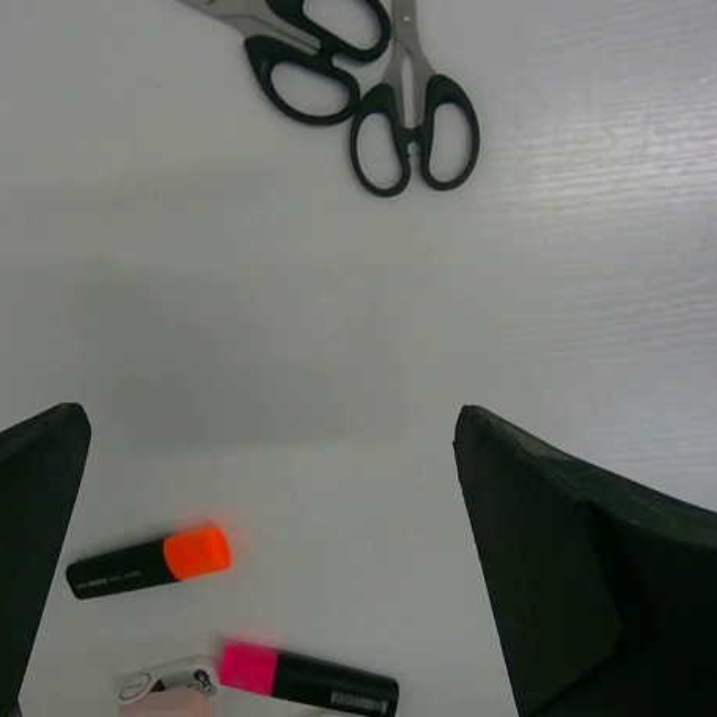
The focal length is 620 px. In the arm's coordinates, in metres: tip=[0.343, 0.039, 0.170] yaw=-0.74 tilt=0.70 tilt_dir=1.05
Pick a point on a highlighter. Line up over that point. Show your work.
Highlighter: pixel (184, 555)
Spot straight below the gripper: (344, 312)
Gap right in the image ≈ -0.089 m
Gap up in the image ≈ -0.138 m
Image right, in the arm's axes = (cos(yaw), sin(yaw)) = (cos(-0.74), sin(-0.74)) = (0.738, -0.674)
Image up, in the arm's axes = (-sin(yaw), cos(yaw)) = (0.674, 0.738)
Move = gap right × image right + gap up × image up = -0.089 × (0.738, -0.674) + (-0.138) × (0.674, 0.738) = (-0.159, -0.042) m
Goal = tip + move = (0.343, 0.039) + (-0.159, -0.042) = (0.184, -0.003) m
Length of the move = √((-0.159)² + (-0.042)²) = 0.164 m
Lined up already (within 0.02 m)? 0.164 ≥ 0.02, so no
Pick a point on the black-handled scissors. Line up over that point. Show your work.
Black-handled scissors: pixel (282, 33)
Spot straight below the gripper: (344, 312)
Gap right in the image ≈ -0.029 m
Gap up in the image ≈ 0.132 m
Image right, in the arm's axes = (cos(yaw), sin(yaw)) = (cos(-0.74), sin(-0.74)) = (0.738, -0.674)
Image up, in the arm's axes = (-sin(yaw), cos(yaw)) = (0.674, 0.738)
Move = gap right × image right + gap up × image up = -0.029 × (0.738, -0.674) + 0.132 × (0.674, 0.738) = (0.068, 0.117) m
Goal = tip + move = (0.343, 0.039) + (0.068, 0.117) = (0.411, 0.156) m
Length of the move = √(0.068² + 0.117²) = 0.135 m
Lined up already (within 0.02 m)? 0.135 ≥ 0.02, so no
